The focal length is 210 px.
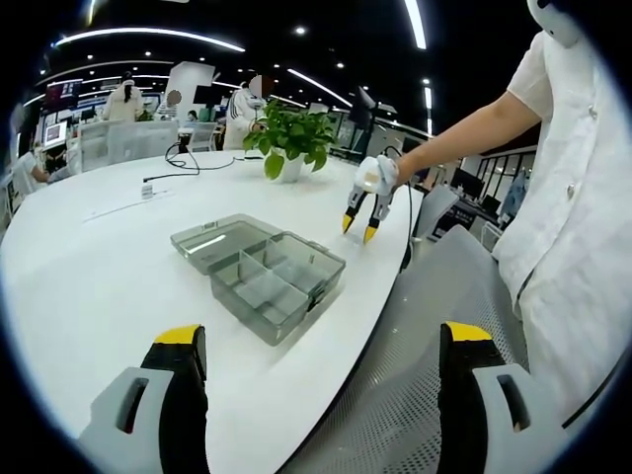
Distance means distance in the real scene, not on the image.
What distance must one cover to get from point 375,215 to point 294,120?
482mm

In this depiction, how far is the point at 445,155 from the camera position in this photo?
0.363 metres

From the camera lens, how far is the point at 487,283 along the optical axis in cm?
18.1

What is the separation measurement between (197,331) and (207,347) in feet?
0.409

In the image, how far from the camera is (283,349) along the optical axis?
0.207 metres

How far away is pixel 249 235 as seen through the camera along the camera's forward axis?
348 millimetres

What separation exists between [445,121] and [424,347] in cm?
624.9

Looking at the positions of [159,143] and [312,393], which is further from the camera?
[159,143]

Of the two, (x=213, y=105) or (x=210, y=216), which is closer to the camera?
(x=210, y=216)

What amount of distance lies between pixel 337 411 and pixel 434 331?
0.456ft

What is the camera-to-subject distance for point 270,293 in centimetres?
27.4

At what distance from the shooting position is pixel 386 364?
198 mm

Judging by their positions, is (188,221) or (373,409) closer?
(373,409)

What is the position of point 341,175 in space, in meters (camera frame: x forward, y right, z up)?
(1.232, 0.126, 0.371)

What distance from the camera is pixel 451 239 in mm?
317

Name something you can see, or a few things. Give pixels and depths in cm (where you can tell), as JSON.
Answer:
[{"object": "open plastic box", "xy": [278, 279]}, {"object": "potted plant", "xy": [291, 138], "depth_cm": 68.1}, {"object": "white counter", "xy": [100, 286]}]

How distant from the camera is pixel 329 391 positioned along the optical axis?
0.171 meters

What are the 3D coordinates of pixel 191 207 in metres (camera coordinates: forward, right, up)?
(0.432, -0.314, 0.068)
